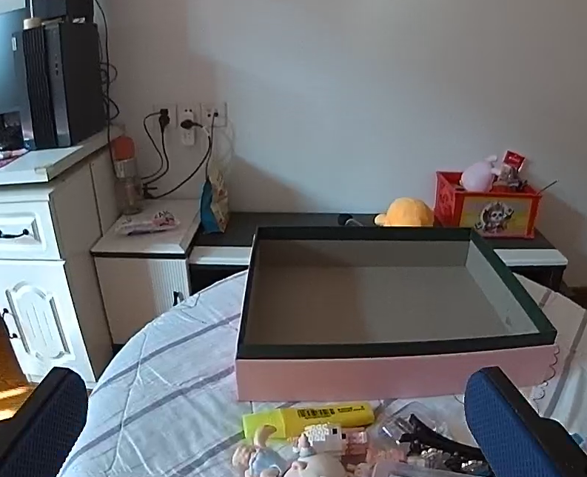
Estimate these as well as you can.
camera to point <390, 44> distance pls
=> Its depth is about 4.5 feet.
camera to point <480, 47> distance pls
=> Its depth is about 4.5 feet.
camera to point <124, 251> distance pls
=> Its depth is about 4.1 feet.
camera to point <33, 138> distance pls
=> Its depth is about 3.8 feet.
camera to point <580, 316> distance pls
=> Its depth is about 1.5 feet.
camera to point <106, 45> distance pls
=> Its depth is about 4.5 feet.
